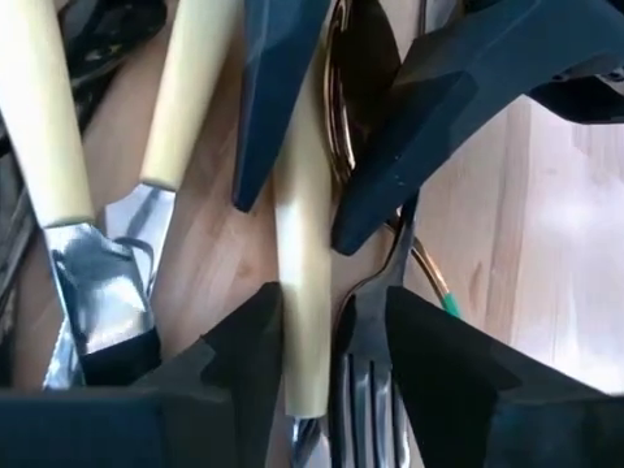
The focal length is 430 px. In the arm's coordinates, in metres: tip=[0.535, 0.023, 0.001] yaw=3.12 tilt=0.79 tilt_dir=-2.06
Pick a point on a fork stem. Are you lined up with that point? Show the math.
Fork stem: pixel (375, 324)
Where the gripper would land, going straight down: (338, 303)
Error right in the picture ≈ 0.016 m
Error up in the picture ≈ -0.004 m
Picture right, in the arm's axes = (cos(yaw), sin(yaw)) = (cos(3.12), sin(3.12)) = (-1.000, 0.022)
Picture up, in the arm's axes = (-sin(yaw), cos(yaw)) = (-0.022, -1.000)
Move = error right × picture right + error up × picture up = 0.016 × (-1.000, 0.022) + (-0.004) × (-0.022, -1.000) = (-0.016, 0.004) m
Target = tip + move = (0.535, 0.023) + (-0.016, 0.004) = (0.519, 0.027) m
Distance to move = √((-0.016)² + 0.004²) = 0.016 m
Lined up (within 0.02 m)? 0.016 < 0.02, so yes
